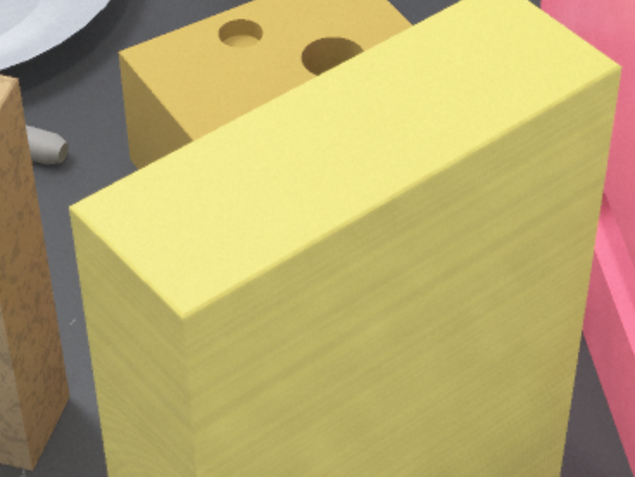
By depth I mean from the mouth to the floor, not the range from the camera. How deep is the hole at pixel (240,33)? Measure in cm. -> 1
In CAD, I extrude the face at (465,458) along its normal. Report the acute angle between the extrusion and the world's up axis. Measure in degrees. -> 90
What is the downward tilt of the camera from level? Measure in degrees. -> 45
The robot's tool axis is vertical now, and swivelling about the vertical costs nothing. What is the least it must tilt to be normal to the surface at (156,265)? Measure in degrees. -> 0
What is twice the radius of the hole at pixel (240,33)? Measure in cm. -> 2
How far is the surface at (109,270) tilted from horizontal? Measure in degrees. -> 90
